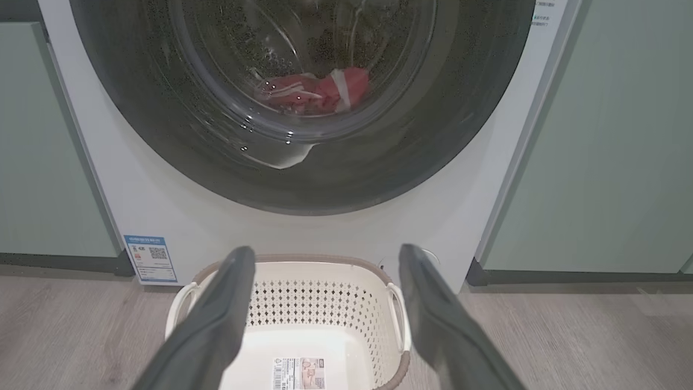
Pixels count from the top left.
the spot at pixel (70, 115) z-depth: 51.9 centimeters.
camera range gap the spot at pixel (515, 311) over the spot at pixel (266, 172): 21.5 centimeters.
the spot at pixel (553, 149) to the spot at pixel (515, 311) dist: 35.6 centimeters.
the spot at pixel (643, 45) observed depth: 49.7 centimeters.
